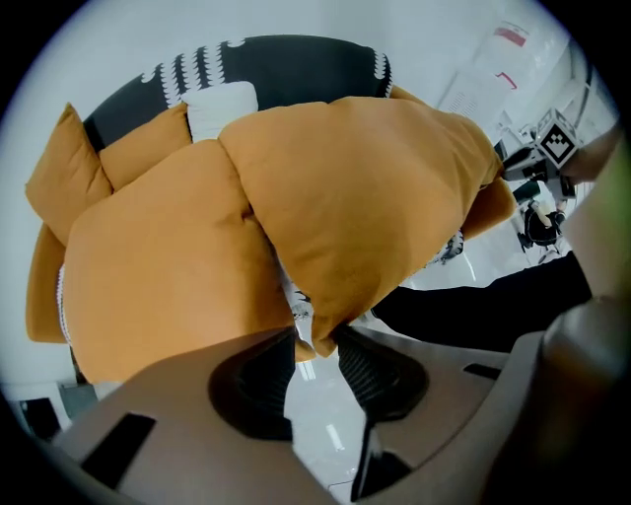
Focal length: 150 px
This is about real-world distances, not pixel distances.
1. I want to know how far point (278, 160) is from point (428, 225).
0.13 meters.
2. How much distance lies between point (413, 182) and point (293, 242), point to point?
0.10 meters.
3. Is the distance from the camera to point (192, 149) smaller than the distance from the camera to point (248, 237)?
No.
